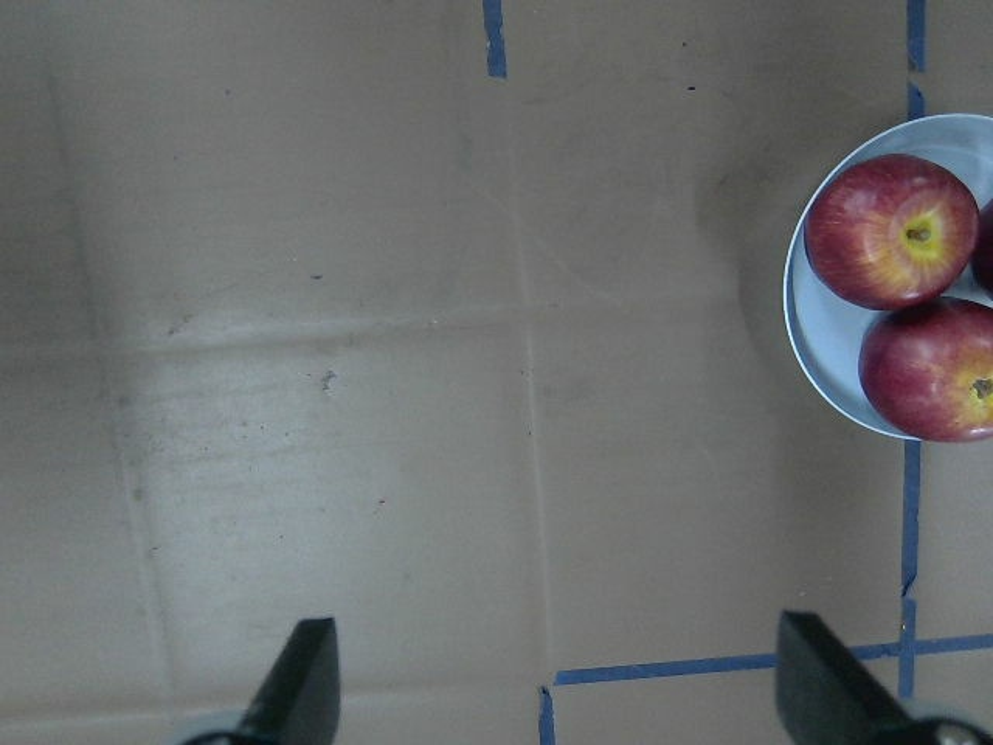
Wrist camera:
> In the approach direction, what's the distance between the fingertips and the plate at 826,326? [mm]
269 millimetres
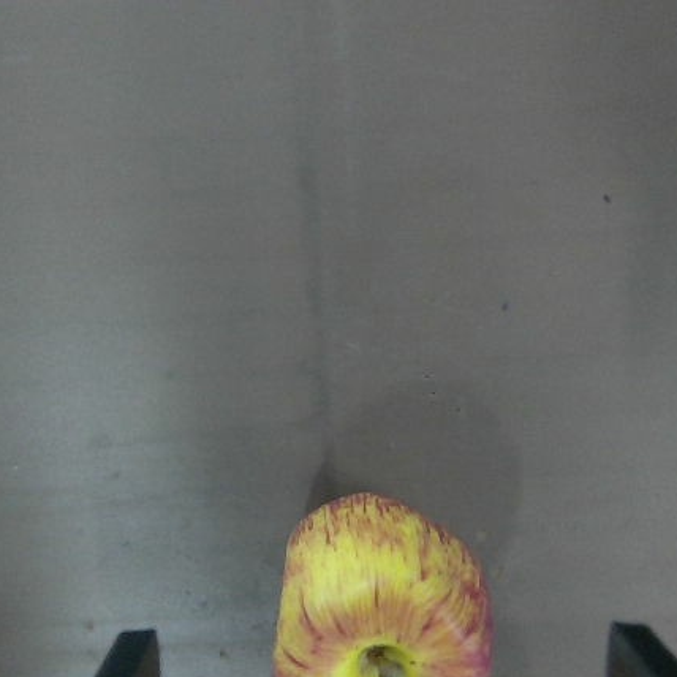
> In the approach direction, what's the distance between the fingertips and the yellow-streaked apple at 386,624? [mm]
27 millimetres
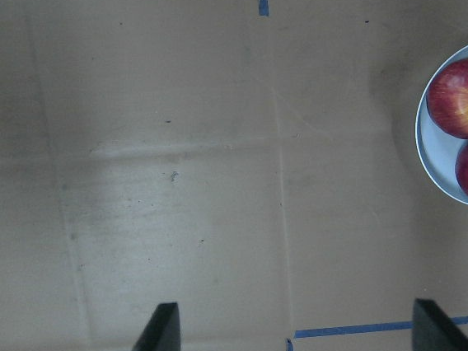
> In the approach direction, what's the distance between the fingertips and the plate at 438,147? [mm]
270 millimetres
